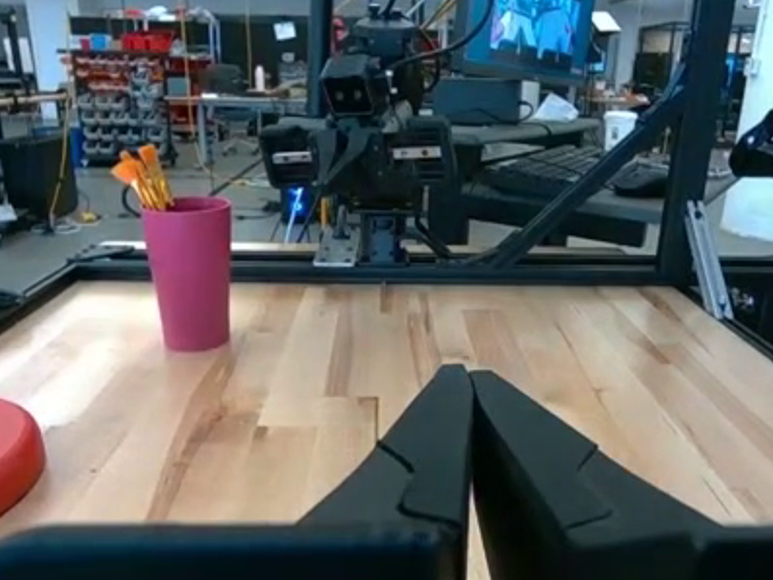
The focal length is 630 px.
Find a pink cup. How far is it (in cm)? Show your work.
Location: (191, 228)
Endpoints: (152, 274), (228, 274)
Size in pixels = 228 - 152 = 76 px
True size ≈ 5.1 cm
Depth = focal length * true size / size in pixels = 630 * 5.1 / 76 = 42.3 cm
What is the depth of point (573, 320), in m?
0.512
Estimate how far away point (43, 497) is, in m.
0.315
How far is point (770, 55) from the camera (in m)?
2.498
